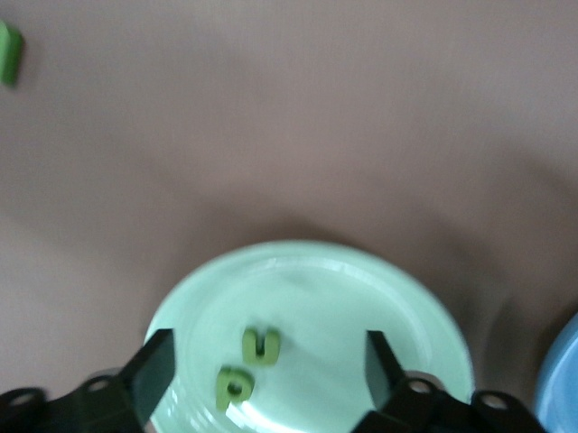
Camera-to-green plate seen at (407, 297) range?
roughly 19.5 cm
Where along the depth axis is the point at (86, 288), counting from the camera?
roughly 23.3 cm
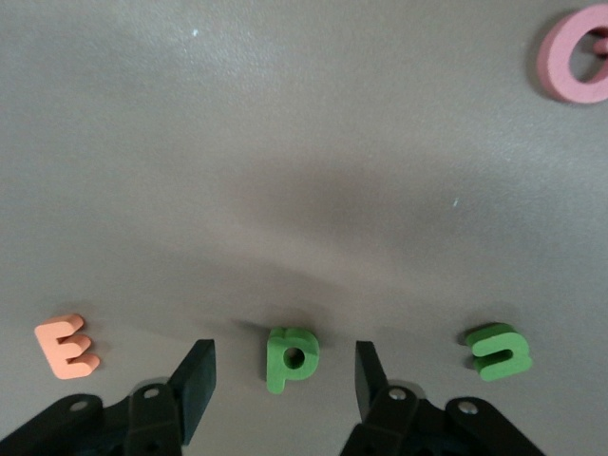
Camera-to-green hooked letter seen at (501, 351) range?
roughly 17.6 cm
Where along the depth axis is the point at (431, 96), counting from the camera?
roughly 14.6 cm
